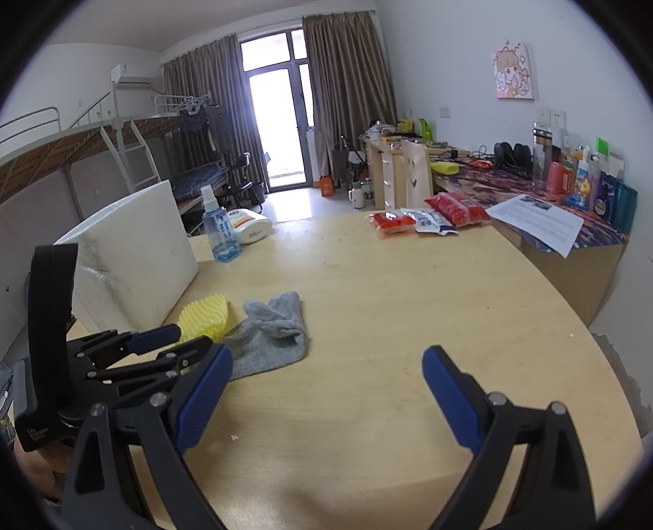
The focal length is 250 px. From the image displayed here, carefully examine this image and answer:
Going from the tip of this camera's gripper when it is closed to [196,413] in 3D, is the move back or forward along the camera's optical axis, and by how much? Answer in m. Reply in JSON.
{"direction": "back", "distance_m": 0.059}

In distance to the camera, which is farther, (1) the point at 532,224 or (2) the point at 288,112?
(2) the point at 288,112

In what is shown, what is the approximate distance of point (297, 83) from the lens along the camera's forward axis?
275.4 cm

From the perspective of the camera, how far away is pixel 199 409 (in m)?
0.073

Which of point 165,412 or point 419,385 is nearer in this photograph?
point 165,412

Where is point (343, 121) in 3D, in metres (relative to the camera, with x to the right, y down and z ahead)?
(0.223, -2.120, 2.910)

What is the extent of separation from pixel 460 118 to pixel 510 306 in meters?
1.707

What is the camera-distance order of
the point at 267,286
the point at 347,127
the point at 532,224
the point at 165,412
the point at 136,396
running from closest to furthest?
the point at 165,412
the point at 136,396
the point at 267,286
the point at 532,224
the point at 347,127

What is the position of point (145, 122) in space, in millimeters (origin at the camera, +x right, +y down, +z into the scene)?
(-1748, -1494, 1566)

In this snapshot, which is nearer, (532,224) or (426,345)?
(426,345)

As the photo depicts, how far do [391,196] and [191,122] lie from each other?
2356mm

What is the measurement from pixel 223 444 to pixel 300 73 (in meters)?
3.952

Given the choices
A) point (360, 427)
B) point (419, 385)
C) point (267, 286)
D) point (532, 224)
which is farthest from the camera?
point (532, 224)

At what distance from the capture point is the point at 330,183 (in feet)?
9.993

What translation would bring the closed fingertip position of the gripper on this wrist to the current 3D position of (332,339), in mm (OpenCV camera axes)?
(4, 22, 102)

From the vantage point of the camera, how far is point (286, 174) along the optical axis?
11.665ft

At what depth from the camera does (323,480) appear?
125 millimetres

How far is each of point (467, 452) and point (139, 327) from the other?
34.6 centimetres

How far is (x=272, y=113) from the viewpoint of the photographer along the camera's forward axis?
3.014 meters

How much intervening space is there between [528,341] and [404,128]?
2.715m

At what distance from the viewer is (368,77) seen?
8.364 ft

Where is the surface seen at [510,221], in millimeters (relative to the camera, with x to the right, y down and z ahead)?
(363, -112, 389)

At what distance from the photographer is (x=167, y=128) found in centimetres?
238.7

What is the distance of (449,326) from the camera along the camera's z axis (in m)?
0.222

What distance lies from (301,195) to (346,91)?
162.2cm

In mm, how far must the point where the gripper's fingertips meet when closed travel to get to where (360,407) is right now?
77

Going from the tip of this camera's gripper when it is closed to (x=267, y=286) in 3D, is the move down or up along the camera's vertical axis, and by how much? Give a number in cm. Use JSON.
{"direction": "up", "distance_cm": 2.5}
